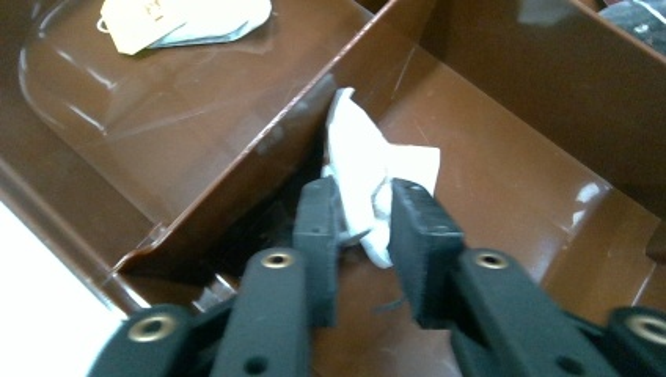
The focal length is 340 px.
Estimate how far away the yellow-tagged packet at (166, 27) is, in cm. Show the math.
Actual size: about 5.8 cm
Edges: (106, 27), (256, 27)
Size in pixels = 256 - 106 = 150 px
Depth = focal length * actual size / size in pixels = 340 * 5.8 / 150 = 13.1 cm
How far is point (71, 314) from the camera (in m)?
0.12
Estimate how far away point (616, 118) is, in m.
0.11
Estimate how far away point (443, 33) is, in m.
0.13
